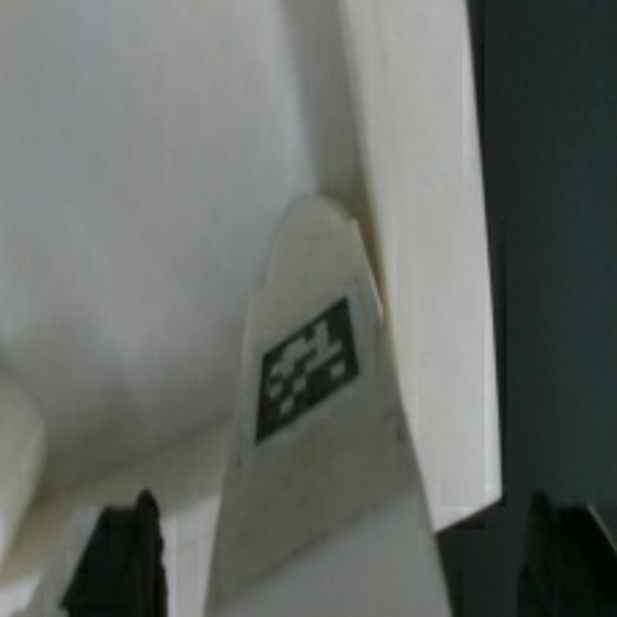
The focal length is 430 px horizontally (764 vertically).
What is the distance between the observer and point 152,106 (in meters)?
0.13

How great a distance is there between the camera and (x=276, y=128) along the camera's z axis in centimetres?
13.3

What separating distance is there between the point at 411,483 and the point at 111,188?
0.368 ft

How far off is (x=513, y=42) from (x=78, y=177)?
0.445ft

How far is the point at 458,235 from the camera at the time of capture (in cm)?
11.6

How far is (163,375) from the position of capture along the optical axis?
15.0 centimetres

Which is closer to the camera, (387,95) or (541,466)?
(387,95)

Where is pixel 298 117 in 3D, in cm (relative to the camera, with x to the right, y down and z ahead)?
(-0.4, -3.2, 13.3)

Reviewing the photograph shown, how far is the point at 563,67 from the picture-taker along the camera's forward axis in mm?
136

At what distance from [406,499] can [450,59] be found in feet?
0.23

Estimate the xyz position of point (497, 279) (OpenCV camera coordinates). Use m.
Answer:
(0.063, -0.005, 0.150)

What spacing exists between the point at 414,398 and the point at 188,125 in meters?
0.08

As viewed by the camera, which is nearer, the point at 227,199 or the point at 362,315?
the point at 362,315

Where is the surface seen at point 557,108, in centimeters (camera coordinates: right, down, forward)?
(7.8, -3.5, 13.9)

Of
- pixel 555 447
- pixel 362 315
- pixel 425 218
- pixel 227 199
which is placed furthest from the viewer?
pixel 555 447

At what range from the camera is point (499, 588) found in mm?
180

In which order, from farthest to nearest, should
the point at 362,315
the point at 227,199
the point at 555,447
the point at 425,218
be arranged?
the point at 555,447 > the point at 227,199 > the point at 425,218 > the point at 362,315

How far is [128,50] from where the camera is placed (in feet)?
0.42

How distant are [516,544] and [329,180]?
0.376 feet

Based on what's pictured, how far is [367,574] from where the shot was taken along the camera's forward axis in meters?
0.06

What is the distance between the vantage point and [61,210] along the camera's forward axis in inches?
5.39

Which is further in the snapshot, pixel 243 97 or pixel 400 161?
pixel 243 97

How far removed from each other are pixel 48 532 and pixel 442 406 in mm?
131
